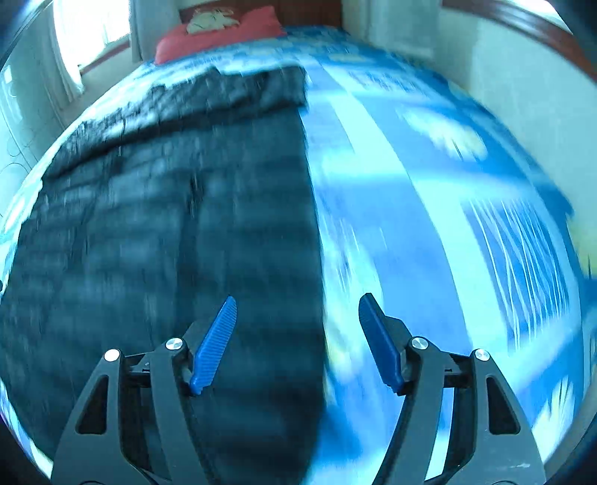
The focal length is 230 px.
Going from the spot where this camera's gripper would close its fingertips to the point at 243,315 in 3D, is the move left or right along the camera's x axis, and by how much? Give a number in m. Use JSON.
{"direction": "left", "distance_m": 0.036}

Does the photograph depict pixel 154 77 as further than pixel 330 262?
Yes

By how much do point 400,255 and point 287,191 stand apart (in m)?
0.108

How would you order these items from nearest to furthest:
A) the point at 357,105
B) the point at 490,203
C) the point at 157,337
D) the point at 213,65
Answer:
the point at 157,337 → the point at 490,203 → the point at 357,105 → the point at 213,65

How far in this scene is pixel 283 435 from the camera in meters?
0.097

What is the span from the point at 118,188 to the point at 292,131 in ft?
0.727

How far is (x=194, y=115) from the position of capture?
26.5 centimetres

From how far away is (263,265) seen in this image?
6.21 inches

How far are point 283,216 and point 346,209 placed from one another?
55 mm

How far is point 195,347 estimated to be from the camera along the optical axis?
0.068 metres

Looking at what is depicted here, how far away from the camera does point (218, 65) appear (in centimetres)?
53.7

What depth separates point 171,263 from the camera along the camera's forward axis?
15.9 cm

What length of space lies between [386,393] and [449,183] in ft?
0.711

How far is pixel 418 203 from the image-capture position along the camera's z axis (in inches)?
7.66

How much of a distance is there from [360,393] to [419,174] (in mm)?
214

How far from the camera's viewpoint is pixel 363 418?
104 mm

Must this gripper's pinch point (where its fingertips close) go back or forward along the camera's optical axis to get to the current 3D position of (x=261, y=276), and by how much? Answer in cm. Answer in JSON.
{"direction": "forward", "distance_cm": 2.4}

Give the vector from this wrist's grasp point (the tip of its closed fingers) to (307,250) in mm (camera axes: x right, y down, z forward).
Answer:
(5, -30, 36)

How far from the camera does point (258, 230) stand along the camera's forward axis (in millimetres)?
173

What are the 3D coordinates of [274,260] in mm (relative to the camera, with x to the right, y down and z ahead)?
(-17, 13, 160)

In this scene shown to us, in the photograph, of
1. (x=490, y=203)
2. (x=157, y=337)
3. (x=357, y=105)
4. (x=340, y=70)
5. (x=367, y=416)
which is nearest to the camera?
(x=367, y=416)

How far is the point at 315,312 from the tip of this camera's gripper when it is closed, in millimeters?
17

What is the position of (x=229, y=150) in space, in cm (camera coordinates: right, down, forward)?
(-7.4, -9.7, 22.4)

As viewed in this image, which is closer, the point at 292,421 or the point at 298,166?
the point at 292,421

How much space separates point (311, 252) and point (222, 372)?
0.335 feet

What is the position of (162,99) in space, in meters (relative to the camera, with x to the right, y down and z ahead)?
(-0.260, -0.273, 0.319)

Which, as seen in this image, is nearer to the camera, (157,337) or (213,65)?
(157,337)
